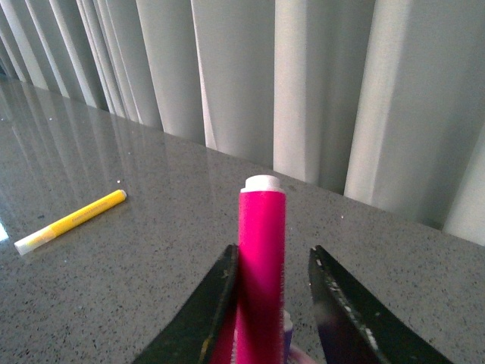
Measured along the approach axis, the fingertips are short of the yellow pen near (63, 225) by 0.221 meters.
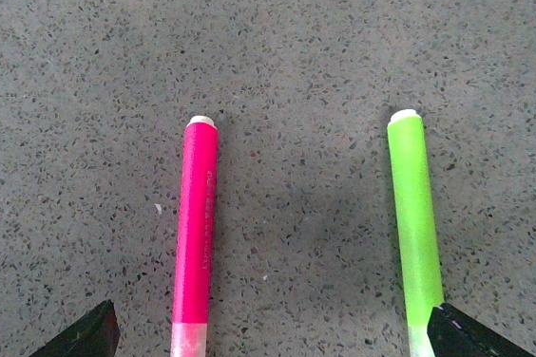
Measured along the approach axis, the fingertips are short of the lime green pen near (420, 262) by 0.052 meters.
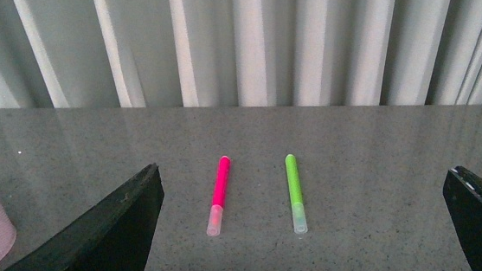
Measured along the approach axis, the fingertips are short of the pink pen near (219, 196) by 0.250 meters.
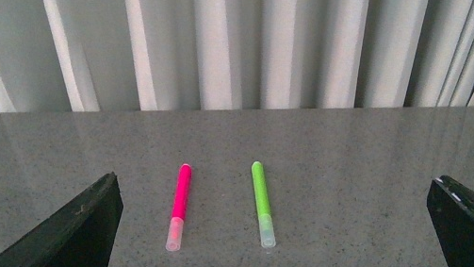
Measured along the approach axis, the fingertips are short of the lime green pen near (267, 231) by 0.215 meters.
